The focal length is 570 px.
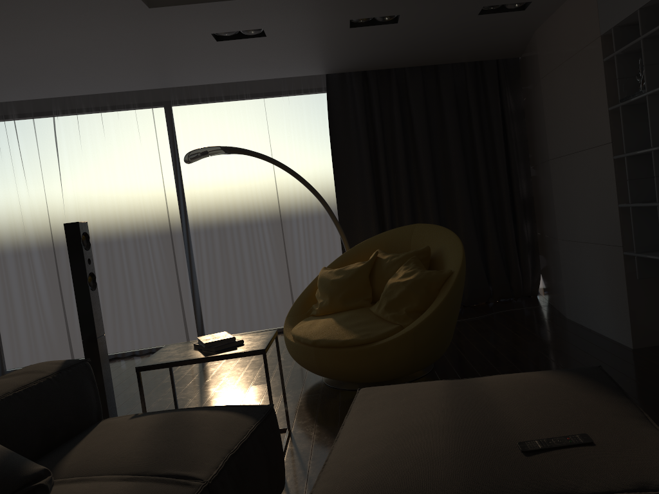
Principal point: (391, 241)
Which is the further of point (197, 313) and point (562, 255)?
point (197, 313)

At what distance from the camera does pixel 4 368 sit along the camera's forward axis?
545 centimetres

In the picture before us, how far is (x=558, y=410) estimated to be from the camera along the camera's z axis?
1815 millimetres

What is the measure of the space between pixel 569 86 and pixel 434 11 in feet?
3.84

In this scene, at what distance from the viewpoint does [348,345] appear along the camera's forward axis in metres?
3.50

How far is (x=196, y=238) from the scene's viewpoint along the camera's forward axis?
5769 millimetres

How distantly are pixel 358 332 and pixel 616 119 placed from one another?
2.20 meters

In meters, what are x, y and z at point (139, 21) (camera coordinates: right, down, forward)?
(-1.58, -1.38, 3.54)

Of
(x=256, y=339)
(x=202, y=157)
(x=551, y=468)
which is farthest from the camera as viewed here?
(x=202, y=157)

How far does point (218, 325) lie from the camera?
579 cm

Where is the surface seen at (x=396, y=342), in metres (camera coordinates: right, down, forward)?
(0.03, 0.60, 3.36)

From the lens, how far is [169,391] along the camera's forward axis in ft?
13.9

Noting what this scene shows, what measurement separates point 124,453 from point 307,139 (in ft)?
14.4

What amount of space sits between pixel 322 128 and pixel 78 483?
4636mm

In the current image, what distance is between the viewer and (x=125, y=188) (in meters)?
5.65

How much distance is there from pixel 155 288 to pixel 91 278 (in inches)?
118

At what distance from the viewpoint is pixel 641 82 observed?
3395 millimetres

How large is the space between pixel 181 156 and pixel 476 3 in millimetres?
3266

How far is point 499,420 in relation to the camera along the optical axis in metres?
1.77

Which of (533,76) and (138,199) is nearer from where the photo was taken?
(533,76)

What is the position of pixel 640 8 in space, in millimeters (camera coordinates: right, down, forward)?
(1414, -1325, 3213)

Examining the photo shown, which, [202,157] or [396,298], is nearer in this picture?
[396,298]

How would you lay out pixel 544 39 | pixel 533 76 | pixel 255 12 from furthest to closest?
pixel 533 76 → pixel 544 39 → pixel 255 12
